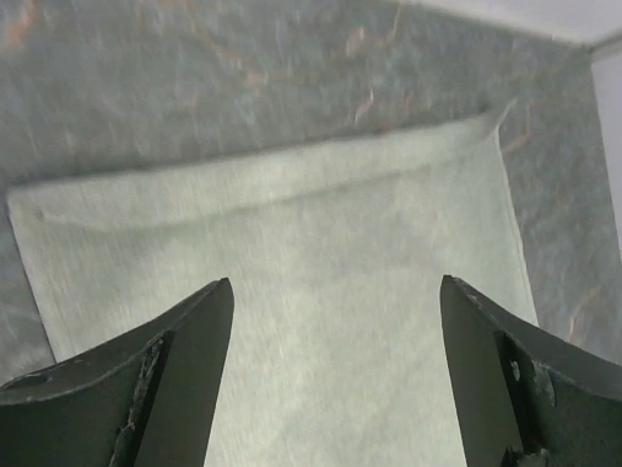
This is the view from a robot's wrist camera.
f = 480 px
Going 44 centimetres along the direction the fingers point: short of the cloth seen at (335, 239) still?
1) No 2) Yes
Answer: 1
